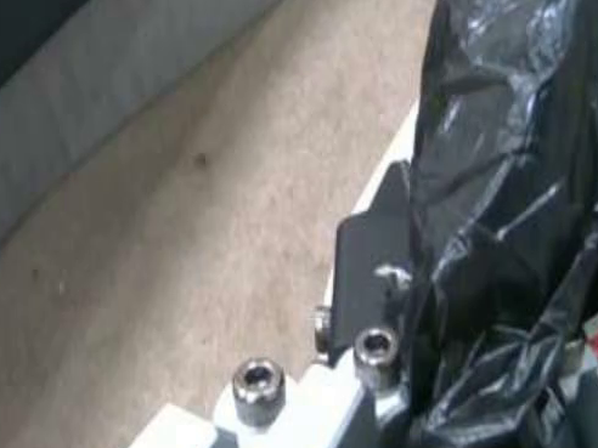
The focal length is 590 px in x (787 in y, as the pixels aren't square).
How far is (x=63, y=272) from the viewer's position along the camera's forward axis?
2.127ft

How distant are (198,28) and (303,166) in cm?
23.7

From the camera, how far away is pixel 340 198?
617 mm

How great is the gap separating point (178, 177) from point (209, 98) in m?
0.11

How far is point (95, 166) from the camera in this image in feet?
2.42

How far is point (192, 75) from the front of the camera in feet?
2.64

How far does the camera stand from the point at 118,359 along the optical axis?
0.57m

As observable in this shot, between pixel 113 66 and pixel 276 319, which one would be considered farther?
pixel 113 66

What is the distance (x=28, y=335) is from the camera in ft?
2.00

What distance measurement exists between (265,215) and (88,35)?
0.26 metres

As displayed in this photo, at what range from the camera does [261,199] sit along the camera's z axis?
0.64 meters

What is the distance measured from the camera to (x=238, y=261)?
1.974ft

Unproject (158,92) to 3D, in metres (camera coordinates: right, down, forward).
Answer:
(-0.179, -0.128, 0.786)

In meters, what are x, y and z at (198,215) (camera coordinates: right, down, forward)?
(-0.105, -0.007, 0.652)

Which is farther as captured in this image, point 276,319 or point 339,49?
point 339,49

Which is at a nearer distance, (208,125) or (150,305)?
(150,305)

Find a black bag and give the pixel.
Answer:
[522, 109]

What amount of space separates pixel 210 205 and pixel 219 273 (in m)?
0.08
